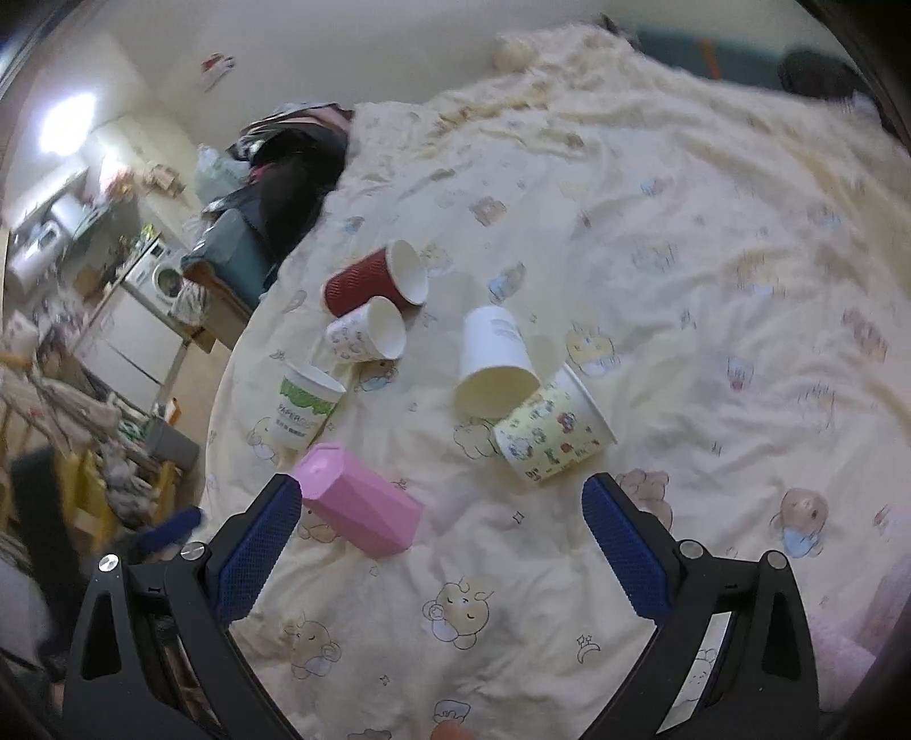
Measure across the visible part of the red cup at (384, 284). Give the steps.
True size ~ 13.8 cm
Opposite edges: (329, 312), (423, 265)
Size in pixels = sqrt((423 - 329)**2 + (312 - 265)**2) = 105 px
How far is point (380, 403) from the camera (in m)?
0.371
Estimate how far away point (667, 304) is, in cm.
27.6
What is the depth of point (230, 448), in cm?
39.0
